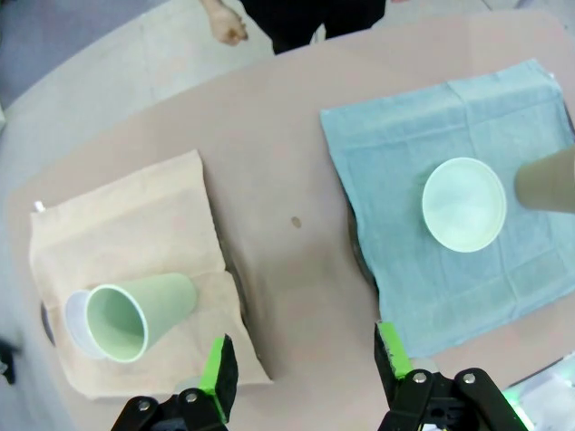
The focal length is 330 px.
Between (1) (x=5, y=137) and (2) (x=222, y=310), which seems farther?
(1) (x=5, y=137)

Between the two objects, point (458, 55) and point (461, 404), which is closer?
point (461, 404)

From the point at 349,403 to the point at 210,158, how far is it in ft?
1.399

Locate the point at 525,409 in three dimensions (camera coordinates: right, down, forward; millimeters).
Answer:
(474, 380, 442)

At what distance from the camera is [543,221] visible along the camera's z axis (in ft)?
1.349

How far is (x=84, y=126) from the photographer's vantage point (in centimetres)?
132.7

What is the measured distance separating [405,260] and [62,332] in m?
0.565

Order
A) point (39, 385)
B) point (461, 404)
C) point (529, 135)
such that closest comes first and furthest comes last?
point (461, 404) < point (529, 135) < point (39, 385)

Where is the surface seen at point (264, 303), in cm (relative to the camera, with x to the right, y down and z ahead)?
(-3.2, 12.3, 44.8)

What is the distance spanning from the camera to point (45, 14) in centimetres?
131.5

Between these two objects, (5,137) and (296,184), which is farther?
(5,137)

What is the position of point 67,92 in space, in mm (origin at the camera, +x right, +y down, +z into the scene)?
(-1110, -632, 1326)

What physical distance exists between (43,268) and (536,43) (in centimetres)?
98.6

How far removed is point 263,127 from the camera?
1.463 ft

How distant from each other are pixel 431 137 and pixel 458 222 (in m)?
0.128

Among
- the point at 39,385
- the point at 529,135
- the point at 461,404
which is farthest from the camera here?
the point at 39,385

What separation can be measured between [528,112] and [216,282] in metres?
0.566

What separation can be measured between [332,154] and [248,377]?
34.2 cm

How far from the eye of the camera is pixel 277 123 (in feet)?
1.462

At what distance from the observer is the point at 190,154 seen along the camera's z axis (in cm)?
44.7

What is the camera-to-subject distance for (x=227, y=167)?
0.447 metres

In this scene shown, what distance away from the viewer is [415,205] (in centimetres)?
42.9

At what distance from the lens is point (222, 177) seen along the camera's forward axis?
0.447 m
